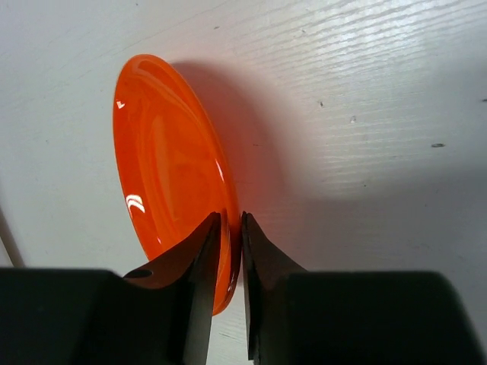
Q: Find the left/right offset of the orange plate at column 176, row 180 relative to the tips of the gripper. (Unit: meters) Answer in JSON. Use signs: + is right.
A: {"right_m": -0.038}
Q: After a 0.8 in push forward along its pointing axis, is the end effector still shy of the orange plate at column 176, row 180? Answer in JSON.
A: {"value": true}
